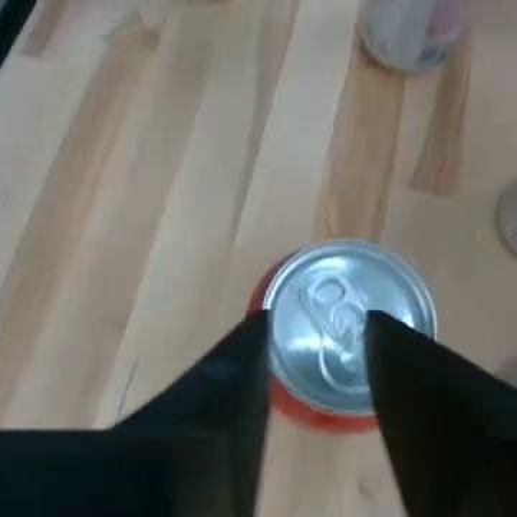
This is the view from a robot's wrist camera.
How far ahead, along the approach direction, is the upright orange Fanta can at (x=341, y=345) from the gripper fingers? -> 0.027m
